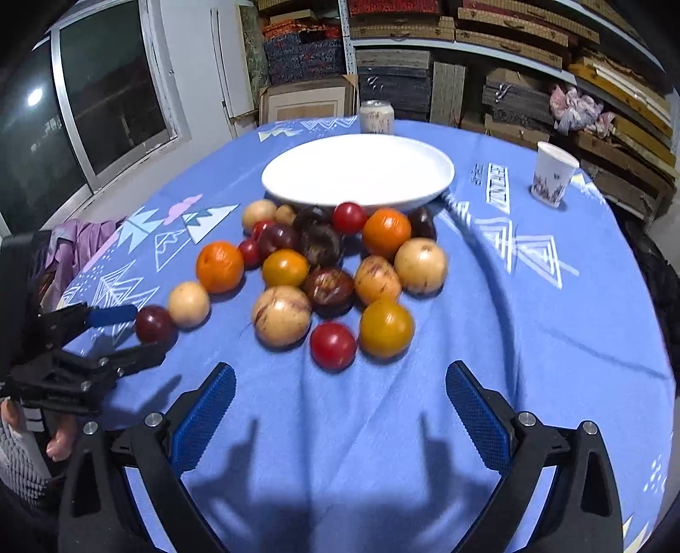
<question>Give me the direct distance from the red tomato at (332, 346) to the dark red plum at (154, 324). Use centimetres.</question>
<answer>Approx. 15.1 cm</answer>
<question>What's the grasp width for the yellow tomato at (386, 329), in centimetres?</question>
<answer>Approx. 3.6 cm</answer>
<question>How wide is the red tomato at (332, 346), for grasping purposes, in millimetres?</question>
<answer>Approx. 31 mm</answer>
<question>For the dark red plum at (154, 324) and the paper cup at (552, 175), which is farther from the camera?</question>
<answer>The paper cup</answer>
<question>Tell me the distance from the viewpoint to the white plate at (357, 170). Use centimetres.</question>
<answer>Approx. 35.6 cm</answer>
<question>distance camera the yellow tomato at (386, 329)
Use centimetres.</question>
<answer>Approx. 16.0 cm</answer>
